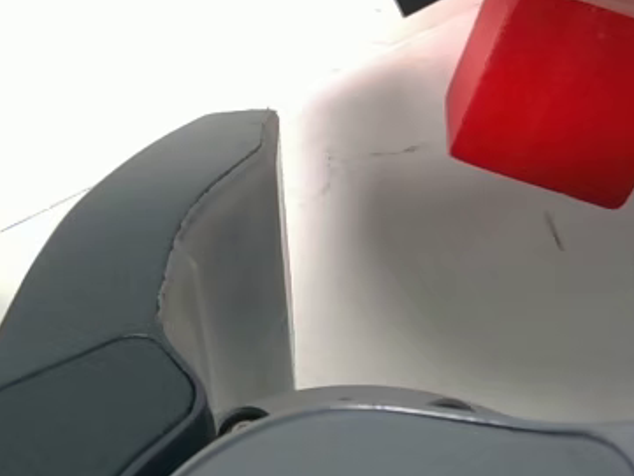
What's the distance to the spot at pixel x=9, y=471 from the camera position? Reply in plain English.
In this image, the depth of the spot at pixel x=9, y=471 is roughly 0.064 m.

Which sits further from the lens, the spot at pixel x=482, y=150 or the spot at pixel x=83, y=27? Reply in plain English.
As for the spot at pixel x=83, y=27 and the spot at pixel x=482, y=150, the farther away is the spot at pixel x=83, y=27.

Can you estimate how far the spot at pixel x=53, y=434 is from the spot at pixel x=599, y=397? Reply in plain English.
From the spot at pixel x=599, y=397 to the spot at pixel x=53, y=434 it is 0.204 m.

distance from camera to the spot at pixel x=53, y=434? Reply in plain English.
The spot at pixel x=53, y=434 has a depth from the camera of 0.067 m.

